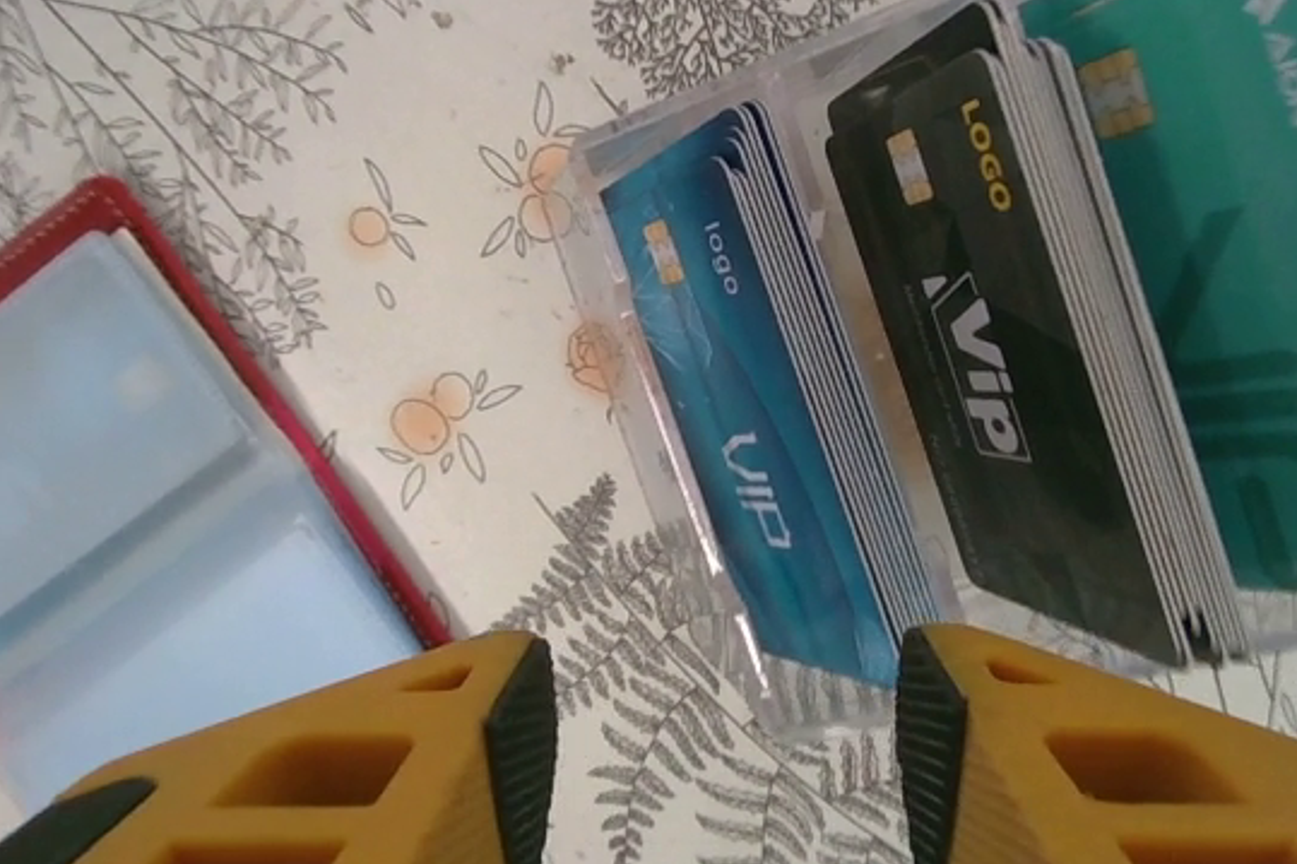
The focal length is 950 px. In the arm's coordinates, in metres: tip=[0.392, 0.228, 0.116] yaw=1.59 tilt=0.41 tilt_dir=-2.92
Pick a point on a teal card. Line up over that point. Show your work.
Teal card: pixel (1226, 49)
Spot straight below the gripper: (760, 511)
Gap right in the picture ≈ 0.061 m
Gap up in the picture ≈ 0.068 m
Picture right, in the arm's axes = (cos(yaw), sin(yaw)) = (cos(1.59), sin(1.59)) = (-0.019, 1.000)
Picture up, in the arm's axes = (-sin(yaw), cos(yaw)) = (-1.000, -0.019)
Move = gap right * picture right + gap up * picture up = 0.061 * (-0.019, 1.000) + 0.068 * (-1.000, -0.019) = (-0.069, 0.060) m
Target = tip + move = (0.392, 0.228) + (-0.069, 0.060) = (0.323, 0.288) m
Distance to move = sqrt((-0.069)^2 + 0.060^2) = 0.091 m
Lined up before the move (within 0.02 m)? 0.091 >= 0.02, so no
